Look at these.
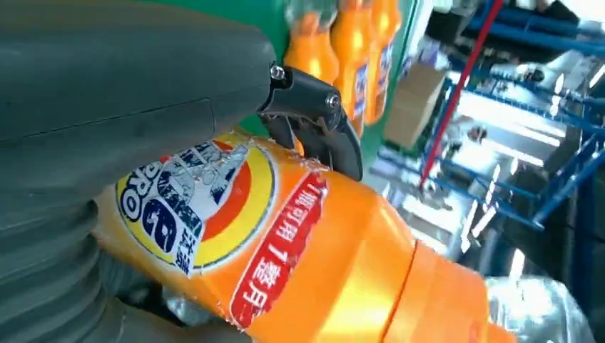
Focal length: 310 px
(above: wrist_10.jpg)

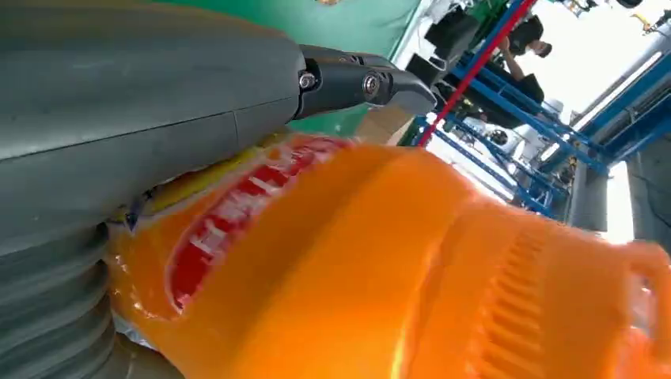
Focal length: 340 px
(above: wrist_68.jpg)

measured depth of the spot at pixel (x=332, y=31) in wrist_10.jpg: 44 cm
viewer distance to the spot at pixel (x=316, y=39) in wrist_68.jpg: 52 cm
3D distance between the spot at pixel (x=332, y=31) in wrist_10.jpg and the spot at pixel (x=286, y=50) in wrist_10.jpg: 9 cm
